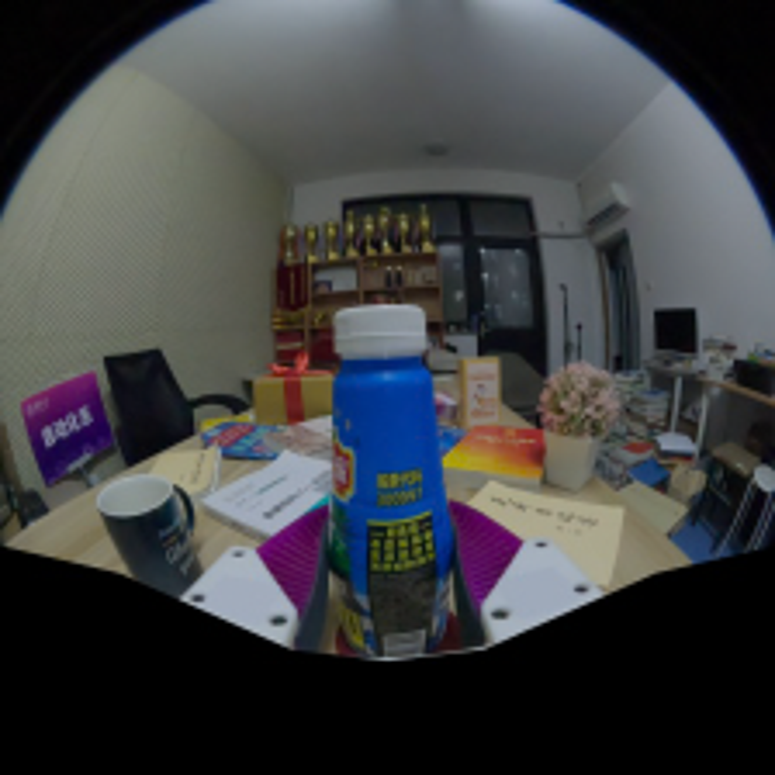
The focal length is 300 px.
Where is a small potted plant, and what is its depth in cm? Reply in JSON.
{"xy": [576, 416], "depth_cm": 31.1}
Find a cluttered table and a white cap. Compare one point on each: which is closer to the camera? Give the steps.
Cluttered table: at (596, 527), depth ~ 22.6 cm
White cap: at (382, 333), depth ~ 9.5 cm
Comparison: 9.5 < 22.6
Closer: white cap
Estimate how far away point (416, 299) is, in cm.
311.7
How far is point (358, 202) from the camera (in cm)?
315.4
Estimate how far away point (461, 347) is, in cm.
322.1
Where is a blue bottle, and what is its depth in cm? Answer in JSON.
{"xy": [389, 486], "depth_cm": 9.4}
